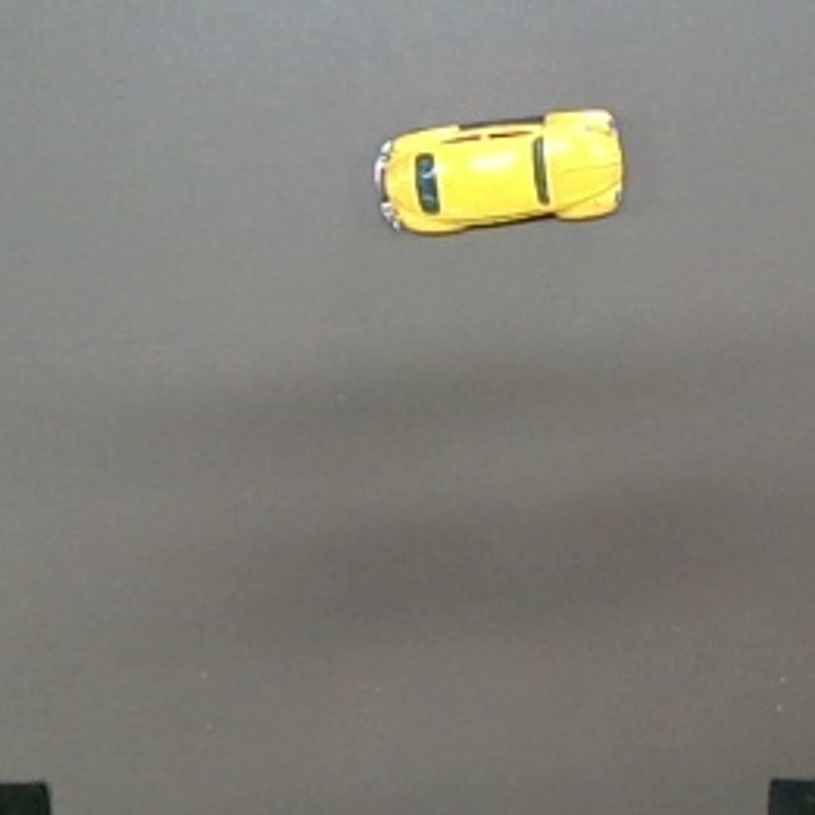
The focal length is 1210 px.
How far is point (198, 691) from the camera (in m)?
0.60
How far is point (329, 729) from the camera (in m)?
0.61
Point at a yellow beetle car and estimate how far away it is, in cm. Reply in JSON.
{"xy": [451, 179], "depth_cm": 52.2}
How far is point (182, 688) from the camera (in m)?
0.60
